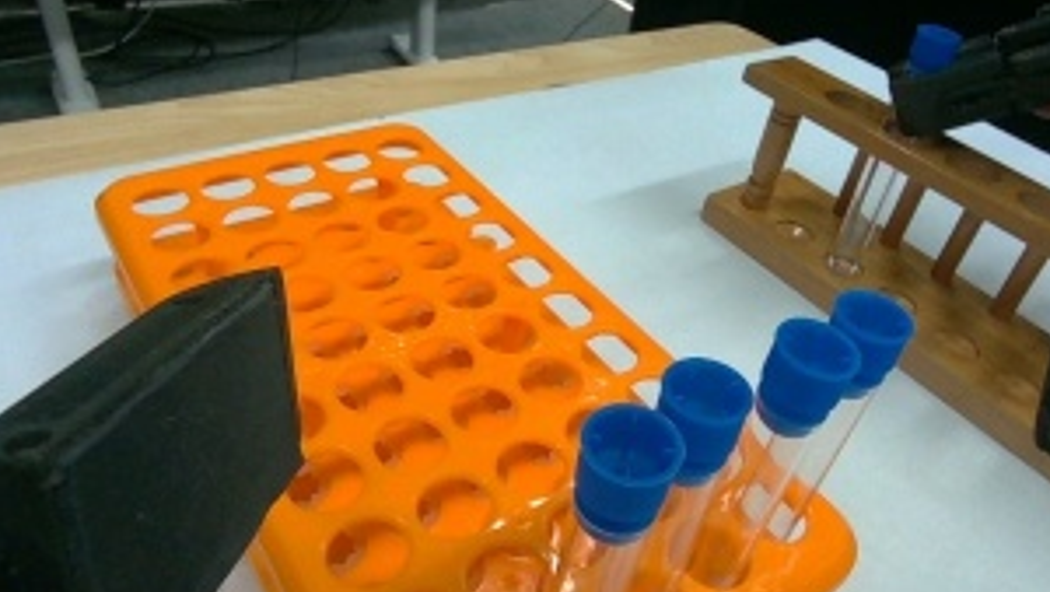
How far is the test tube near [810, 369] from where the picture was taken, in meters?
0.137 m.
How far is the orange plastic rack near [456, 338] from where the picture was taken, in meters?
0.228 m.
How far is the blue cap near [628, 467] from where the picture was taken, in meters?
0.122 m.
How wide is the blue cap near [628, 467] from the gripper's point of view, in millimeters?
14 mm.
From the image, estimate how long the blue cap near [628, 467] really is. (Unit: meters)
0.021 m.
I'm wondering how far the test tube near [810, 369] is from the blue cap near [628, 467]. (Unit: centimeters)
3.9 cm.
